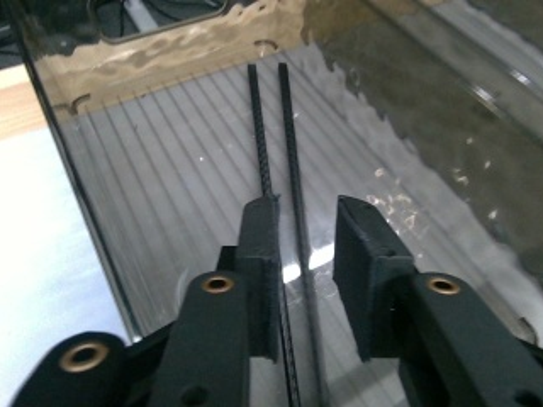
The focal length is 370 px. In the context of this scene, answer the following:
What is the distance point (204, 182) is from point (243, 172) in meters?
0.023

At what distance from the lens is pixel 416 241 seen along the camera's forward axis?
19.2 cm

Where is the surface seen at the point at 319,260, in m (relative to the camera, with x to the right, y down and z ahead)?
(0.024, 0.028, 0.184)

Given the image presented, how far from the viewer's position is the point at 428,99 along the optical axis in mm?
170

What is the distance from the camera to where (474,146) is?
159 mm

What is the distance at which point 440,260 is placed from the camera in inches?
7.35

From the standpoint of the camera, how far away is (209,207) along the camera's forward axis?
19.8 cm

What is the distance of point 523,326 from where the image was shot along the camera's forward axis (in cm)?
17.3

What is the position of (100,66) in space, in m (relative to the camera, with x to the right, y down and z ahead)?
(-0.107, -0.086, 0.232)

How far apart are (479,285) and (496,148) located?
0.237 ft

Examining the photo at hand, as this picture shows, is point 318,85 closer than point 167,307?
No

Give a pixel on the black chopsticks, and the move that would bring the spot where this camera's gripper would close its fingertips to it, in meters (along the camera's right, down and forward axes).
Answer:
[289,144], offset (0.000, -0.043, 0.108)

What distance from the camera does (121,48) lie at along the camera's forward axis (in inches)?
9.05

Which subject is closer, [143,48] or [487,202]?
[487,202]

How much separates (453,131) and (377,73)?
0.053 metres

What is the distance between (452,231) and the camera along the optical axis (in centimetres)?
19.4

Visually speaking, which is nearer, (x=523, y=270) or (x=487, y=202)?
(x=487, y=202)

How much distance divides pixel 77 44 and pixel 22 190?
0.090 metres
